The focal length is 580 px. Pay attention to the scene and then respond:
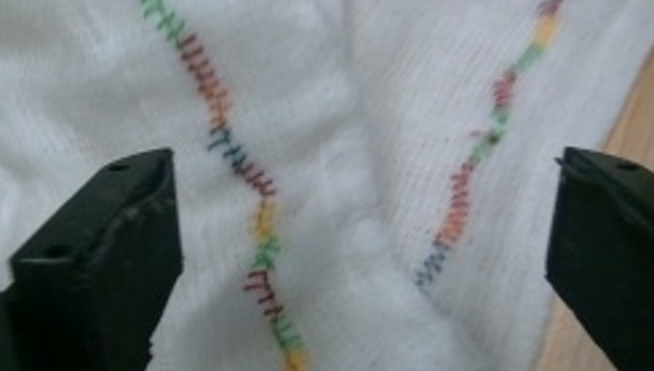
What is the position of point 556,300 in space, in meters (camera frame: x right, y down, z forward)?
(0.051, 0.026, 0.129)

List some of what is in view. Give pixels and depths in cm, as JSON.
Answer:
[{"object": "cloth", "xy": [297, 84], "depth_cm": 12.9}]

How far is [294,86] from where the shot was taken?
0.13 meters

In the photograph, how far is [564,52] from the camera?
16.0 centimetres

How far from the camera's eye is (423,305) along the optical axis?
12.8 cm

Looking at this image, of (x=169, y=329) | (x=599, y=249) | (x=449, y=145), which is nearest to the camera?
(x=599, y=249)

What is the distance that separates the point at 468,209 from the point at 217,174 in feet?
0.20

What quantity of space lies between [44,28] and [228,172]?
5.0 centimetres

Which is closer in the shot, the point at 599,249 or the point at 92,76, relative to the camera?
the point at 599,249

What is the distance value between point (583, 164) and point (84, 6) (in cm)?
10.2

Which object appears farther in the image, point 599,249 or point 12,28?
point 12,28

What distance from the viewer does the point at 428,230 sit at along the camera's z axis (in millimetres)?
136

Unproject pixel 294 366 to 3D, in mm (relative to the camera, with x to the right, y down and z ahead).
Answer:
(-7, 39, 122)

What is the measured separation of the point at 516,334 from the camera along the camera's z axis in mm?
125

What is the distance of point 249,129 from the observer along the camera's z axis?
0.422 ft

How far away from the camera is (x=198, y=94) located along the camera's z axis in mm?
126

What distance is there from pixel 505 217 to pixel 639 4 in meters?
0.08

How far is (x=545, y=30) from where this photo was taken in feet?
0.54
